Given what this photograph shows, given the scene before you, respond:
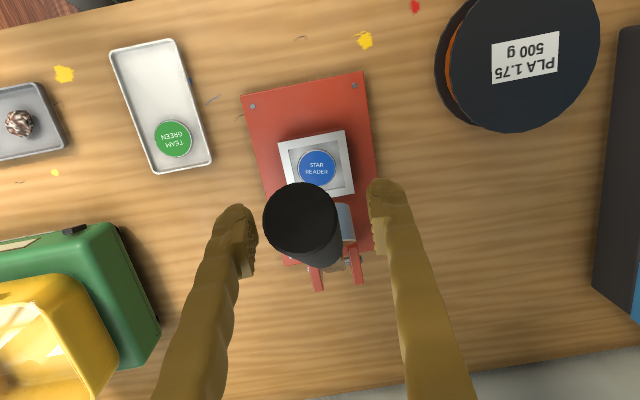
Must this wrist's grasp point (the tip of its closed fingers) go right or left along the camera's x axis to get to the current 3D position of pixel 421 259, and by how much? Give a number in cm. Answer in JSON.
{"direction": "right", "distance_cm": 3.6}

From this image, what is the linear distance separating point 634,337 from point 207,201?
723 mm

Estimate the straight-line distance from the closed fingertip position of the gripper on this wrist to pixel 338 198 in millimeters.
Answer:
274

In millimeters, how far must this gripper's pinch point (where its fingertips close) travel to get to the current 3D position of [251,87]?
285

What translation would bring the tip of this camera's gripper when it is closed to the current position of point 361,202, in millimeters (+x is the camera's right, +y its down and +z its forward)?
(60, -4, 275)

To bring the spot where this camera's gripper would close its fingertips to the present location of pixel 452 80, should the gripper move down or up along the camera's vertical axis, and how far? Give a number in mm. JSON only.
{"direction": "up", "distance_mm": 137}

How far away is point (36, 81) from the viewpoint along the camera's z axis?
39.7 cm

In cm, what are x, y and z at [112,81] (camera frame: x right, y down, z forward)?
(-24.8, -14.2, 39.9)

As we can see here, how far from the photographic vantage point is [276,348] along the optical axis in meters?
0.547

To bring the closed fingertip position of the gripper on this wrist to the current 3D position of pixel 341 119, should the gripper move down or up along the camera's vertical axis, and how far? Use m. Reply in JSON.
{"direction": "up", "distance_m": 0.107}

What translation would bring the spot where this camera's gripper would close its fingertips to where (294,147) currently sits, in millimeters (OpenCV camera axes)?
(-26, -70, 223)

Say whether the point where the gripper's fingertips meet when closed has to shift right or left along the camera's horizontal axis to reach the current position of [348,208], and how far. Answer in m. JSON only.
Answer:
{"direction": "right", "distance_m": 0.030}

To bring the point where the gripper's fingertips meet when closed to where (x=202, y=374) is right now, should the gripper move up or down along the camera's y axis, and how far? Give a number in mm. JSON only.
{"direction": "down", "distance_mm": 33}

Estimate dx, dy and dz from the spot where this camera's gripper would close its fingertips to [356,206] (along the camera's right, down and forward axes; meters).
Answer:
(0.054, 0.001, 0.277)

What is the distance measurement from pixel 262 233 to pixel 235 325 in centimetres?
16.9

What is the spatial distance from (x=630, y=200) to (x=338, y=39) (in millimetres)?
406

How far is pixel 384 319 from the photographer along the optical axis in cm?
53.1

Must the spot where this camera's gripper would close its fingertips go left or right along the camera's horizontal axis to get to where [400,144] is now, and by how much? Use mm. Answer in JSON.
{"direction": "right", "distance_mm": 109}

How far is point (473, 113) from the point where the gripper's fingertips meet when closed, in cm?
28.7

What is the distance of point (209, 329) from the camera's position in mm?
91
